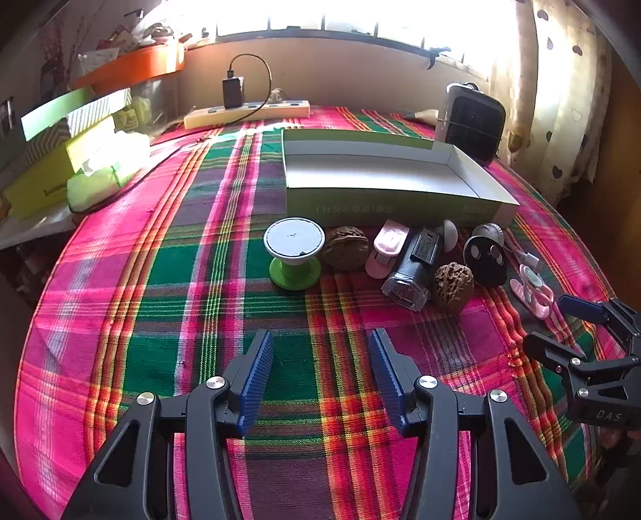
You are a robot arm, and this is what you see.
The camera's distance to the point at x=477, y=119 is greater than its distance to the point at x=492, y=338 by 143 mm.
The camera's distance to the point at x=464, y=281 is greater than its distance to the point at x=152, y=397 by 68 mm.
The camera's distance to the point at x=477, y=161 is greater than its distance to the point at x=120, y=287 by 188 mm.
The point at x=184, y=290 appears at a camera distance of 145 mm.
